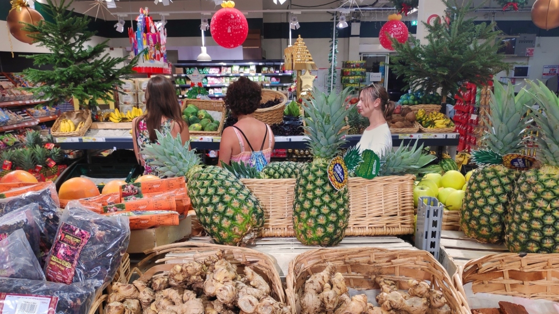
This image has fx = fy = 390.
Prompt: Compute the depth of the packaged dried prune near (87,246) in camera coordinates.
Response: About 0.647 meters

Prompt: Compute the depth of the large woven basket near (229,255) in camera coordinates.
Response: About 0.740 meters

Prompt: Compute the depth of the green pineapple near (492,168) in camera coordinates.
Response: About 0.851 meters

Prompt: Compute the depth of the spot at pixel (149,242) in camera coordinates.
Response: About 0.794 meters

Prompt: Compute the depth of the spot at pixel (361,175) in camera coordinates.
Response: About 0.906 meters

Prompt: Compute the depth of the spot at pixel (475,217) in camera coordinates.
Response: About 0.855 meters

